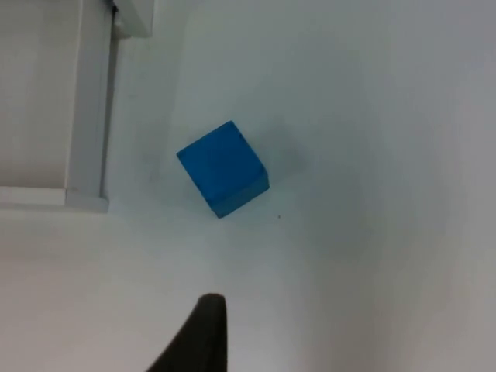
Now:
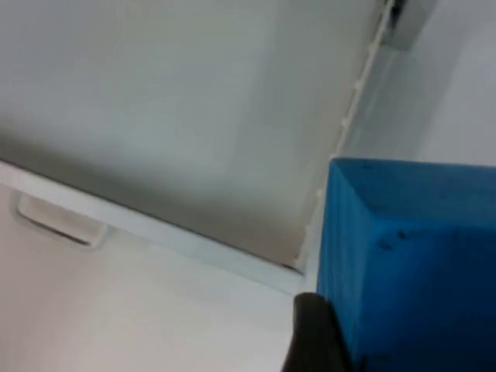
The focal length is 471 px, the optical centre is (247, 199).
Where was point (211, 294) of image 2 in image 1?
[38, 255]
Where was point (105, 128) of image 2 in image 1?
out of view
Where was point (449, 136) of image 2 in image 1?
[189, 90]
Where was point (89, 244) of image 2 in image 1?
out of view
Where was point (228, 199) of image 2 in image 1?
[37, 181]
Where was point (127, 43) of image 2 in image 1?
out of view
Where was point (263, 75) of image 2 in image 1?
[46, 85]
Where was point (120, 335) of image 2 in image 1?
out of view
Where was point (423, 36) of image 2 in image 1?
[155, 28]
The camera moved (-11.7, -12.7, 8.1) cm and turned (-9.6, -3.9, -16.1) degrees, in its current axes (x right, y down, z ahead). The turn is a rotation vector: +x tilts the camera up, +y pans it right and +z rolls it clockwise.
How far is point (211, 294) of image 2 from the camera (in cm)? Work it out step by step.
In image 1: (38, 255)
Lens distortion: small
With the camera's turn undone = (38, 255) rotated by (9.6, 3.9, 16.1) degrees = (78, 122)
Parallax in y = 122 - 294 = -172 px
Pixels from centre = 122 - 199 = -77 px
Depth = (focal length × move down - pixels from centre × move ahead) / parallax = (471 × (-12.7) - (-77) × 8.1) / (-172) = (-5981.7 - (-623.7)) / (-172) = -5358 / (-172) = 31.2 cm
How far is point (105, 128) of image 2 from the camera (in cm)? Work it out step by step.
In image 1: out of view, so can't triangulate
Depth ≈ 33.5 cm
